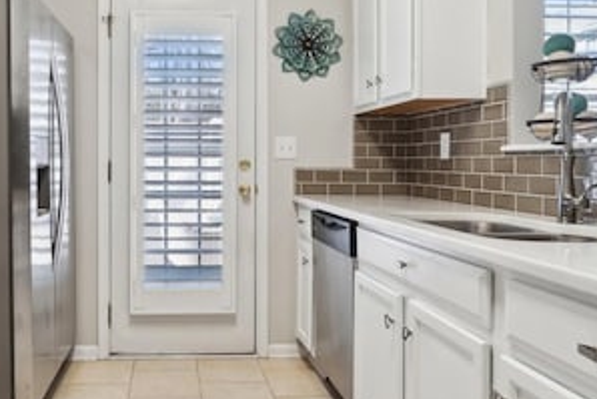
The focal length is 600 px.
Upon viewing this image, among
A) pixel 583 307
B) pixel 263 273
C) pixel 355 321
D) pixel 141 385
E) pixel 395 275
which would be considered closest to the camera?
pixel 583 307

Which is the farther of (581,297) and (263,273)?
(263,273)

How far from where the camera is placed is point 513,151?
244 cm

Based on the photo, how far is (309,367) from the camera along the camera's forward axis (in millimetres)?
3239

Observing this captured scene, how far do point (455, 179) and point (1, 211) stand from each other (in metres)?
1.97

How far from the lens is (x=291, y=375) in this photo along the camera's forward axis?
310cm

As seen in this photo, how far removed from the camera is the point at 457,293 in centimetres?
161

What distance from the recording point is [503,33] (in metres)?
2.47

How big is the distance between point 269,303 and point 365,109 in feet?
3.78

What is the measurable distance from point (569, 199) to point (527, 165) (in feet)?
1.44

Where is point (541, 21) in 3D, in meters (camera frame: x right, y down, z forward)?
(0.88, -0.68, 2.45)

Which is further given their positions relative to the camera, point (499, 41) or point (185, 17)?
point (185, 17)

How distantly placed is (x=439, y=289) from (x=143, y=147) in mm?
1900

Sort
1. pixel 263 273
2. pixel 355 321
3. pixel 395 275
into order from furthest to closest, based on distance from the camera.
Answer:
pixel 263 273
pixel 355 321
pixel 395 275

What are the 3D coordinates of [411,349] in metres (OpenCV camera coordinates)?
(0.31, 0.44, 1.91)

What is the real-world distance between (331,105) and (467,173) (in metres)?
0.87

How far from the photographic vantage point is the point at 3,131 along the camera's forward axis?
2.00m

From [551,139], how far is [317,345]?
1.45 metres

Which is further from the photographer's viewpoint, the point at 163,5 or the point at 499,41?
the point at 163,5

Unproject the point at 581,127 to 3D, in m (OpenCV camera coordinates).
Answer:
(0.79, -0.21, 1.92)

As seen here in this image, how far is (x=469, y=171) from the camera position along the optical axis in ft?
9.17

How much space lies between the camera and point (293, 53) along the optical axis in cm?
327

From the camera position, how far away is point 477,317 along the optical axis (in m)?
1.52
